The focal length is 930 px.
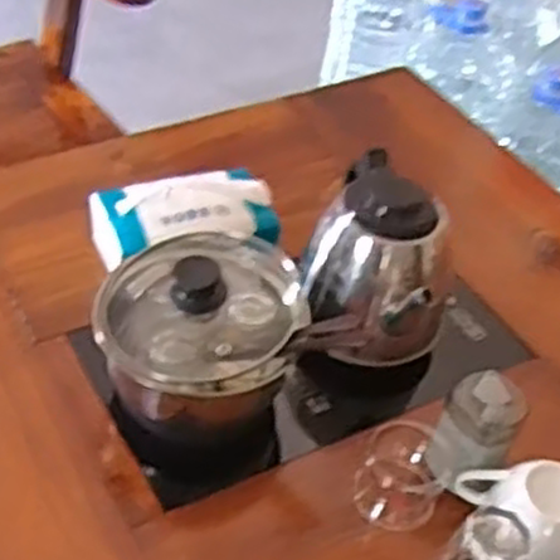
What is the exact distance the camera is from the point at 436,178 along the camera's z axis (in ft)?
3.36

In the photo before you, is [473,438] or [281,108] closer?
[473,438]

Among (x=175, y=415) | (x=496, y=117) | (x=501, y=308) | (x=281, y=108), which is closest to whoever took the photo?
(x=175, y=415)

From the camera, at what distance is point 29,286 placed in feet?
2.75

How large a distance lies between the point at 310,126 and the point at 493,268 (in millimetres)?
276

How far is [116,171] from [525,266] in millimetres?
422

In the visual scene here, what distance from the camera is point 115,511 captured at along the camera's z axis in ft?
2.25

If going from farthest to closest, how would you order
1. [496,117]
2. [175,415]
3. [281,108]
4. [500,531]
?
[496,117] > [281,108] > [175,415] > [500,531]

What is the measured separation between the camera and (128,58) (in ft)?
7.98

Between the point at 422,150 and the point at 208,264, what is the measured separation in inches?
17.58

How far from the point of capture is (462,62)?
1916 mm

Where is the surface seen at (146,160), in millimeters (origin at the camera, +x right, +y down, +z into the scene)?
(-144, -129, 990)

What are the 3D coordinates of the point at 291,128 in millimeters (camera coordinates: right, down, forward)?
(12, -171, 1054)

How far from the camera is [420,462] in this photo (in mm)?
712

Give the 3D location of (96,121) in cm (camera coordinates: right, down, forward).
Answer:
(-33.6, -29.0, 167.5)

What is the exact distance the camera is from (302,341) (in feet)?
2.30

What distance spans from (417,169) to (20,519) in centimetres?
57.7

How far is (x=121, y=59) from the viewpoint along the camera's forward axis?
2.42 m

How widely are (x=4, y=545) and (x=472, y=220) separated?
560mm

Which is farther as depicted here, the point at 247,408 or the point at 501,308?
the point at 501,308

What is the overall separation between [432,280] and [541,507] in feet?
0.65

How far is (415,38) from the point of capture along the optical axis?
2.06 metres

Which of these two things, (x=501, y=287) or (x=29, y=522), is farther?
(x=501, y=287)
